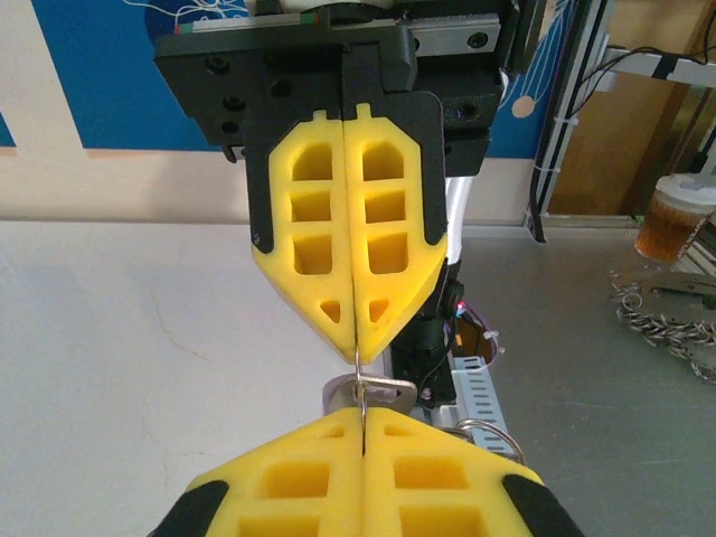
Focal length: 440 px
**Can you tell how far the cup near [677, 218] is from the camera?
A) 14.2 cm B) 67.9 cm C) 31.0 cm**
B

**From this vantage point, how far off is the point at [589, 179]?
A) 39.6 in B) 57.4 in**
A

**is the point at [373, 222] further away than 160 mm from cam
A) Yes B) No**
B

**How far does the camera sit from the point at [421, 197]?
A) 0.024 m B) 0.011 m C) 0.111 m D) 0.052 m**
C

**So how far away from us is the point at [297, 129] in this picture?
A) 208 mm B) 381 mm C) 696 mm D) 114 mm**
D

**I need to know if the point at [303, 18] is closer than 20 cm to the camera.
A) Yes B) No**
A

